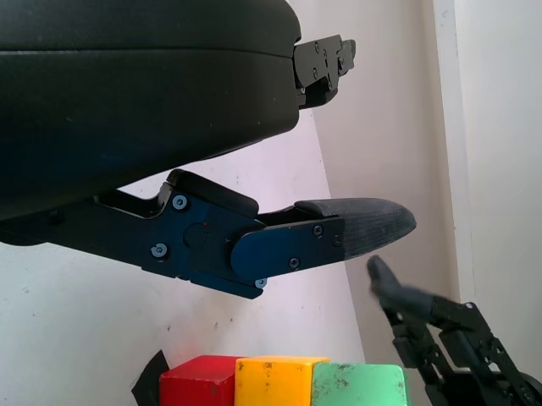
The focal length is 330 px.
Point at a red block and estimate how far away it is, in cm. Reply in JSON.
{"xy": [204, 381], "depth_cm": 12.1}
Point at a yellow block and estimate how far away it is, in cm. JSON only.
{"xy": [257, 386], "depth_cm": 11.8}
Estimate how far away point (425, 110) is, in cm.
31.1
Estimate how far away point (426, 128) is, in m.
0.32
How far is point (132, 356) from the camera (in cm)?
12.2
